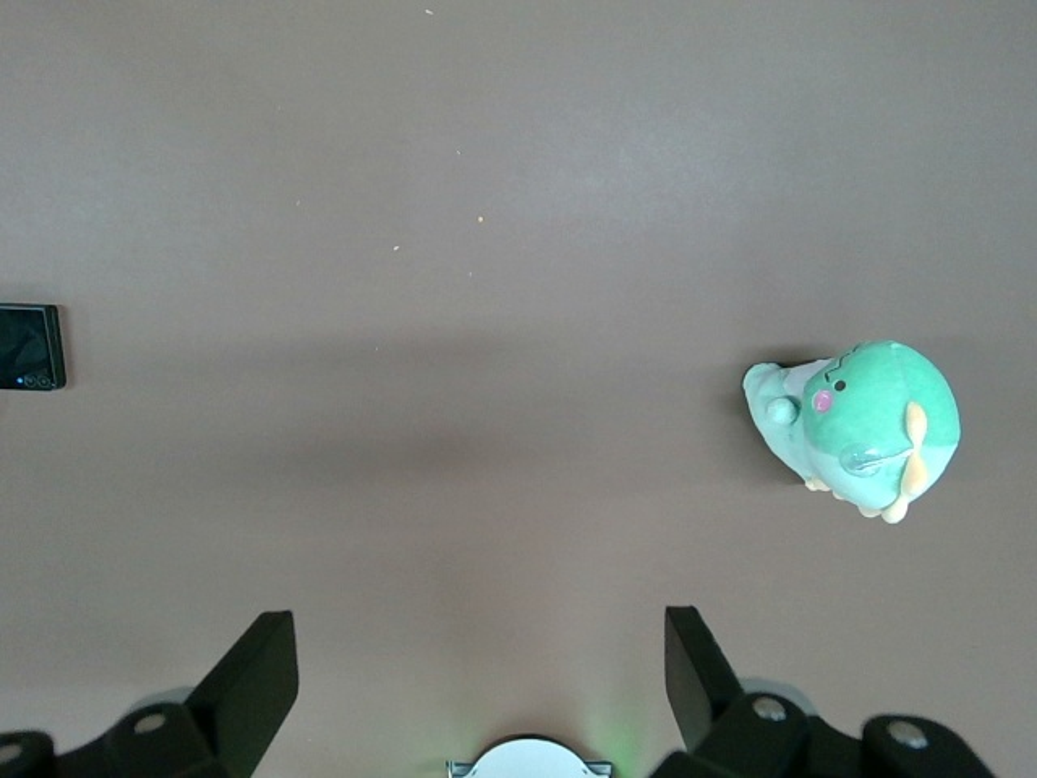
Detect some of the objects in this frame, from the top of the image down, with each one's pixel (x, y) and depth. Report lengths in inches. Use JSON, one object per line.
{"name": "black smartphone", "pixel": [31, 355], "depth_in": 23.7}
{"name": "green plush toy", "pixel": [874, 425], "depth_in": 17.0}

